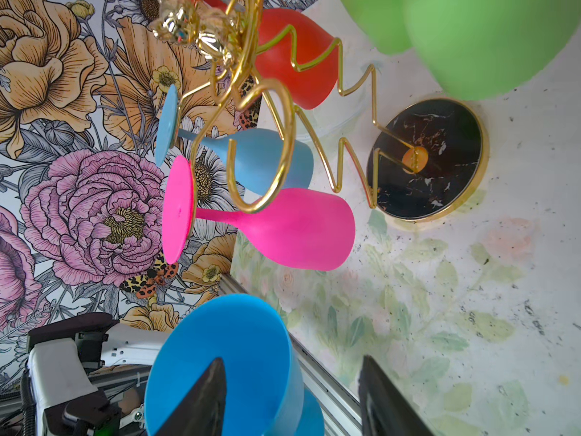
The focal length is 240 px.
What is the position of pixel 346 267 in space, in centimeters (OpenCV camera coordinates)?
(10.0, 8.4, 42.9)

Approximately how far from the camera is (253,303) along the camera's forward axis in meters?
0.161

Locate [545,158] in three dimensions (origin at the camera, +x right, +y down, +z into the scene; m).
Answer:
(0.262, -0.057, 0.252)

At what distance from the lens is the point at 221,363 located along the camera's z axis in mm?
86

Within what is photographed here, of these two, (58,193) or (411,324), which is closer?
(411,324)

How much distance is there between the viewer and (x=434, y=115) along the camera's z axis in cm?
32.5

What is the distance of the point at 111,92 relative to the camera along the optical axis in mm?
599

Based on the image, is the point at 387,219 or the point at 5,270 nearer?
the point at 387,219

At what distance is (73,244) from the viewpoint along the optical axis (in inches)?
23.65

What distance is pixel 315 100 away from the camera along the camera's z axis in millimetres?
318

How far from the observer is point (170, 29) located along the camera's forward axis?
0.147 meters

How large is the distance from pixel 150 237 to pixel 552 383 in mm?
810

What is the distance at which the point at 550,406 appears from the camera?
0.726 ft

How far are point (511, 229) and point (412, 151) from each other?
0.465 ft

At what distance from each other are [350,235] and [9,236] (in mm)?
733

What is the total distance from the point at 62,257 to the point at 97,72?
0.417 m

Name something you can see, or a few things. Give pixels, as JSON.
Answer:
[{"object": "wine glass rack", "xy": [339, 151]}]

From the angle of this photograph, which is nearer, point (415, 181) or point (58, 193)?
point (415, 181)
